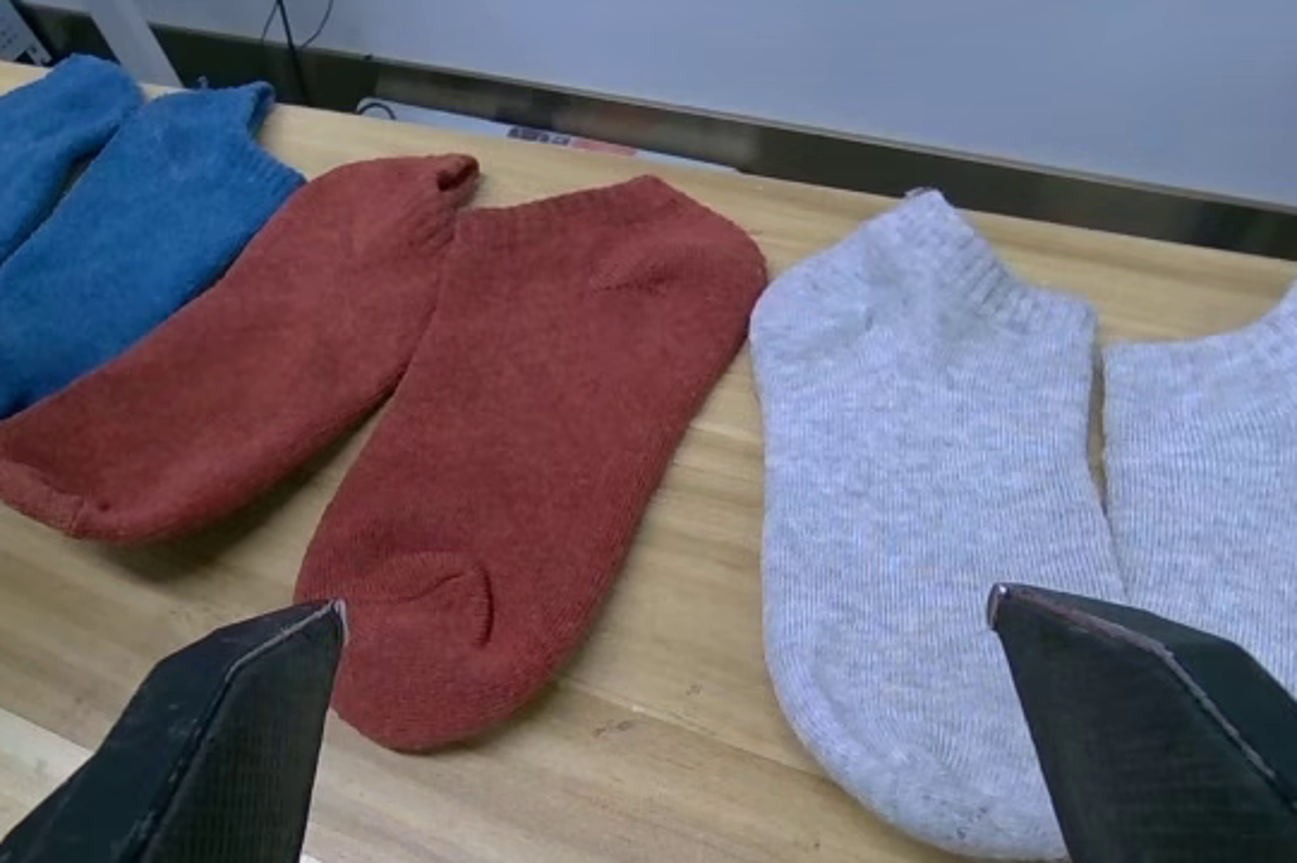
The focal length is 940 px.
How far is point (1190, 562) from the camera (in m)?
0.21
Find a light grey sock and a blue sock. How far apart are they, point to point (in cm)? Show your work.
Light grey sock: at (921, 377), depth ~ 25.8 cm
Blue sock: at (183, 190), depth ~ 36.3 cm
Gap in the image plane ~ 26.6 cm
Depth gap = 36.3 - 25.8 = 10.5 cm
Total distance = sqrt(gap in the image plane**2 + depth gap**2) = sqrt(26.6**2 + 10.5**2) = 28.6 cm
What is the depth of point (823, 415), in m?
0.26
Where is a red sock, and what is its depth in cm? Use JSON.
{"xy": [593, 312], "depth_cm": 30.1}
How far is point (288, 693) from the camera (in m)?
0.09
